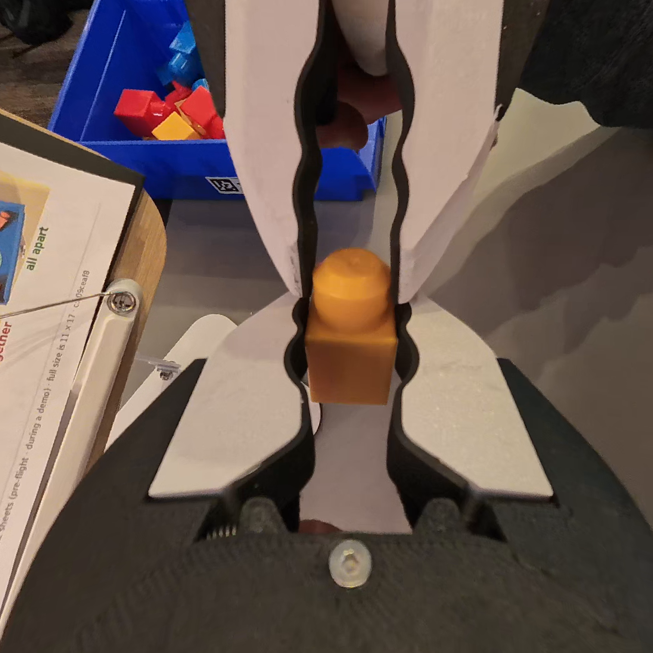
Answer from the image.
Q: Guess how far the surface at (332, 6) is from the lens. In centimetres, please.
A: Around 11.0cm.
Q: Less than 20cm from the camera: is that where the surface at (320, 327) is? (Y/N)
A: Y.
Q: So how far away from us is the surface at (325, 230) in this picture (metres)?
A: Around 0.358m.
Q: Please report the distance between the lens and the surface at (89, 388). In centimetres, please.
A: Around 16.6cm.
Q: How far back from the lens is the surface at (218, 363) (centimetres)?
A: Around 9.3cm.
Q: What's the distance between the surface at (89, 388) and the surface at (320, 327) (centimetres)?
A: Around 12.0cm.
